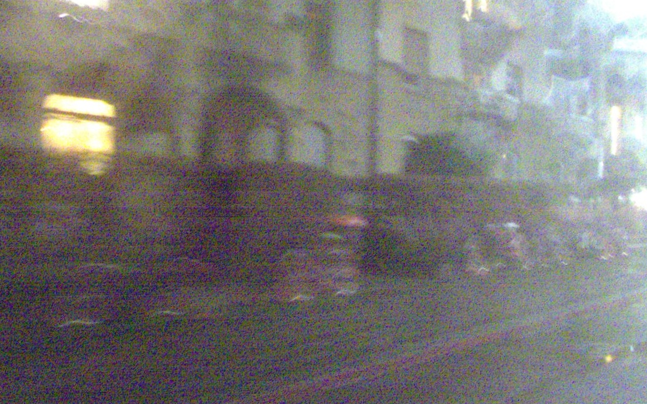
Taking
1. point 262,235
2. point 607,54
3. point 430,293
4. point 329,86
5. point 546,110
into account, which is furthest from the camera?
point 607,54

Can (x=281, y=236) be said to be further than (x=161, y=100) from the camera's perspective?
No

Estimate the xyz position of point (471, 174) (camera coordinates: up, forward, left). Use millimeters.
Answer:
(535, 12416, -3008)

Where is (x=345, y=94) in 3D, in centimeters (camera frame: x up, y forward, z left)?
(317, 1817, -63)

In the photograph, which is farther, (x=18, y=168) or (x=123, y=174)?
(x=123, y=174)

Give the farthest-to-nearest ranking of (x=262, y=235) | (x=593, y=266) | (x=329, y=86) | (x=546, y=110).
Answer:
(x=546, y=110)
(x=329, y=86)
(x=593, y=266)
(x=262, y=235)

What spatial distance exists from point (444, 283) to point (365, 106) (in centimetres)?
948

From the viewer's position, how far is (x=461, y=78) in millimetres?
22200

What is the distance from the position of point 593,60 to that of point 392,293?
79.3ft

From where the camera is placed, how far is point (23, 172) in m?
5.75

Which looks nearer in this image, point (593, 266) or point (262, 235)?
point (262, 235)

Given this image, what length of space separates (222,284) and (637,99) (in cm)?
3488

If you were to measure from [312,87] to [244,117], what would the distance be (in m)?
3.24

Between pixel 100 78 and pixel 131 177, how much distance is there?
5.97m

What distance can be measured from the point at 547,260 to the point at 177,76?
9276 millimetres

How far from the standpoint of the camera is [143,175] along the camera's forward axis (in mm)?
6757

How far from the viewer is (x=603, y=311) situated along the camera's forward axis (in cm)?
889

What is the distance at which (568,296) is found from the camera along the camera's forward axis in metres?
10.0

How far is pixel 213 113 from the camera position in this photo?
554 inches

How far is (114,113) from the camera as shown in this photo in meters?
12.2

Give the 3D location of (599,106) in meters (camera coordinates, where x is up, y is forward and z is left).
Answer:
(4.92, 32.86, -14.50)

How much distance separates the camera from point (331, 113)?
58.3ft

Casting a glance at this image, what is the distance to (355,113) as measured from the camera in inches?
731
